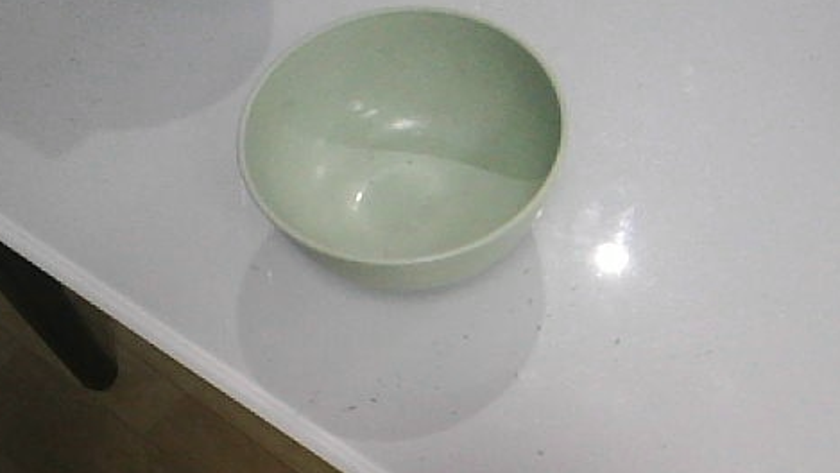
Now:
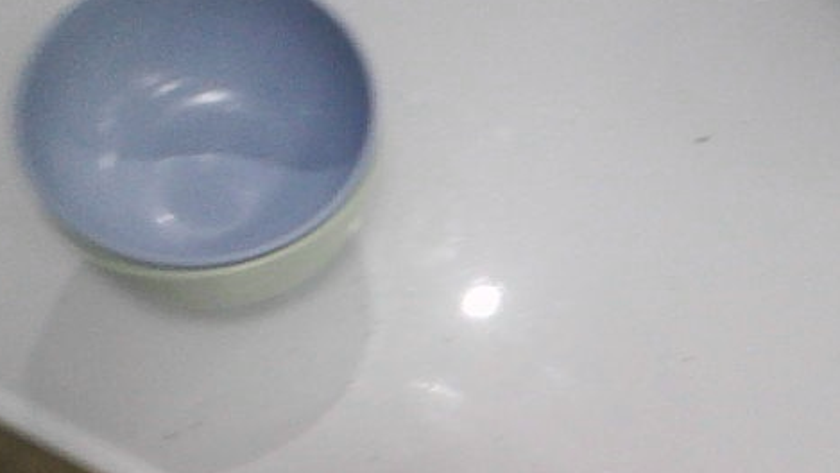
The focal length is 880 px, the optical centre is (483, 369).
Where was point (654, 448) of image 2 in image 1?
[813, 469]
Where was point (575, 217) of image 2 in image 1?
[753, 220]
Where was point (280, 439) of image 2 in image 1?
[449, 422]
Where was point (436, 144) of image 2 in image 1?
[616, 134]
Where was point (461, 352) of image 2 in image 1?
[625, 352]
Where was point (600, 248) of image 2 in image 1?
[776, 255]
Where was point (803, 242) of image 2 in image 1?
out of view
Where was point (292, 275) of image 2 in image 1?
[474, 269]
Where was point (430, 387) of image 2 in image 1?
[593, 385]
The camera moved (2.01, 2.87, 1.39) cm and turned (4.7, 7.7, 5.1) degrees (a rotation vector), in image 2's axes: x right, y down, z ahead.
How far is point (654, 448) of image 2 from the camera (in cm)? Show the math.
In image 1: (813, 469)
Lens distortion: small
With the camera's turn undone = (813, 469) rotated by (-4.7, -7.7, -5.1) degrees = (697, 514)
Disparity in y = 514 - 448 = 66 px
Pixels from centre = 514 - 369 = 145 px
Depth = (focal length * move down - pixels from centre * move ahead) / disparity = (880 * 2.87 - 145 * 1.39) / 66 = (2525.6 - 201.55) / 66 = 2324.05 / 66 = 35.2 cm
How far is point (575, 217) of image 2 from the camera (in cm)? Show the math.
In image 1: (753, 220)
Lens distortion: small
With the camera's turn undone = (753, 220) rotated by (-4.7, -7.7, -5.1) degrees = (615, 280)
Disparity in y = 280 - 217 = 63 px
Pixels from centre = 280 - 369 = -89 px
Depth = (focal length * move down - pixels from centre * move ahead) / disparity = (880 * 2.87 - (-89) * 1.39) / 63 = (2525.6 - (-123.71)) / 63 = 2649.31 / 63 = 42.1 cm
